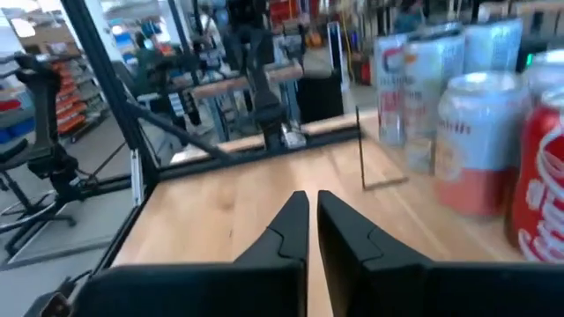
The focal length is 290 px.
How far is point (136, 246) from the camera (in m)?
0.567
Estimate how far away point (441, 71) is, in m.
0.286
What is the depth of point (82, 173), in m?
0.861
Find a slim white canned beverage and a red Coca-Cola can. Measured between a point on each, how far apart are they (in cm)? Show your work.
Slim white canned beverage: pixel (434, 53), depth ≈ 28.0 cm
Red Coca-Cola can: pixel (538, 210), depth ≈ 19.3 cm
Offset in the image plane ≈ 14.1 cm
Depth offset = 28.0 - 19.3 = 8.7 cm
Total distance = √(offset in the image plane² + depth offset²) = √(14.1² + 8.7²) = 16.6 cm
